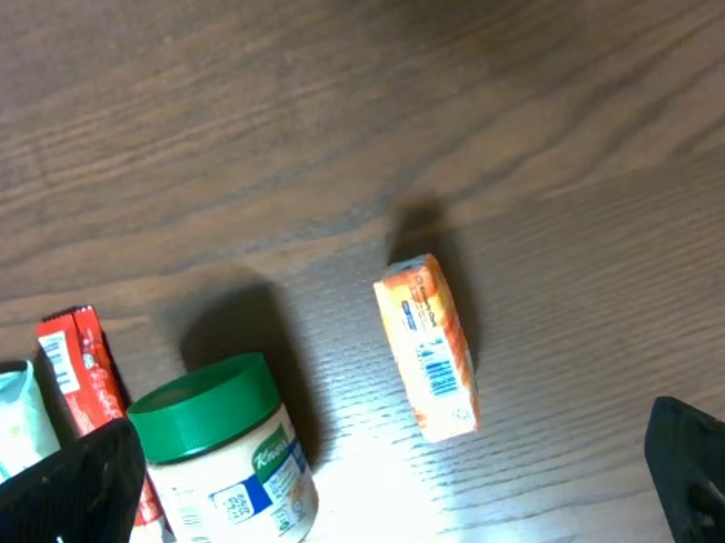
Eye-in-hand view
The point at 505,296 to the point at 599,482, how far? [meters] 0.113 m
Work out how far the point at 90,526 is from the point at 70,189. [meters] 0.232 m
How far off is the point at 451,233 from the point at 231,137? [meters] 0.122 m
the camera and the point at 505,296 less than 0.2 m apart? no
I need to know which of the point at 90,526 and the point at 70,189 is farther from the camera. the point at 70,189
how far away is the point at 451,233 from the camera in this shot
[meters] 0.252 m
